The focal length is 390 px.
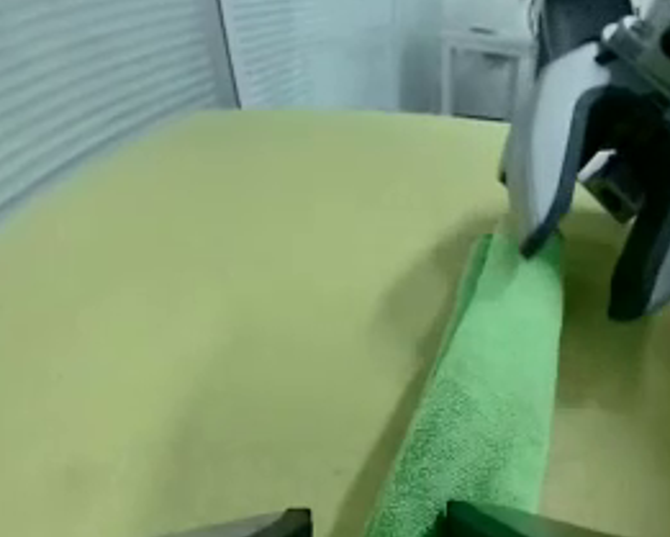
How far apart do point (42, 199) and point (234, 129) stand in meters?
0.247

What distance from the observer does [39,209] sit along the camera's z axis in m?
0.375

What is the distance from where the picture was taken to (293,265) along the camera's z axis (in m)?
0.243

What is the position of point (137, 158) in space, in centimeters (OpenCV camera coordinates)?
(-24.3, -13.9, 45.4)

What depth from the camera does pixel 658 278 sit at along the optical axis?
0.126 meters

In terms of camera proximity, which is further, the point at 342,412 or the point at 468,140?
the point at 468,140

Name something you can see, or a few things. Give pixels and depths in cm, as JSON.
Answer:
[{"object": "towel", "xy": [496, 378], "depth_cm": 11.8}]

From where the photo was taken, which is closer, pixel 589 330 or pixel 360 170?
pixel 589 330

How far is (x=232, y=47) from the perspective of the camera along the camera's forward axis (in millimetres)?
676

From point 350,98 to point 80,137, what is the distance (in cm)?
92.1

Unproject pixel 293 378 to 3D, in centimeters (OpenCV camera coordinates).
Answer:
(-1.9, 5.0, 17.2)

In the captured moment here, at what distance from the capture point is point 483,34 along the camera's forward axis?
6.252ft

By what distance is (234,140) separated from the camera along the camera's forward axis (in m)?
0.460

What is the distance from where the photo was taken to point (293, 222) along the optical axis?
11.24 inches

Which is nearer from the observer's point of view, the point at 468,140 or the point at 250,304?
the point at 250,304

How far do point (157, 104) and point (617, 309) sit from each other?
65.2 centimetres

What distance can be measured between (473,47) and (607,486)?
2.295m

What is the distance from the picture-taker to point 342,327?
19.6cm
